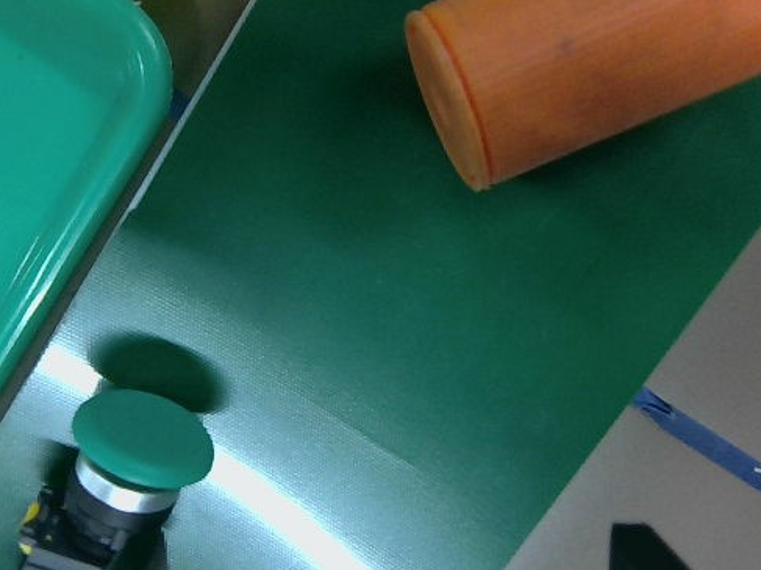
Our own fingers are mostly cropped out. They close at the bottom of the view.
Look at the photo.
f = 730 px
Prompt: What is the current distance between the fingertips and the orange cylinder seen at (608, 49) (cm)? Roughly is fine.
Response: 12 centimetres.

Prompt: Report the horizontal and vertical correction that brings the gripper in line with the loose green button seen at (132, 478). Report lengths in cm. Roughly is fine.
Response: Left: 6 centimetres and up: 0 centimetres.

Prompt: If the hand keeps moving straight where it points, how far until the fingertips are level with the loose green button seen at (132, 478) (cm)? Roughly is fine.
Response: 3 centimetres.

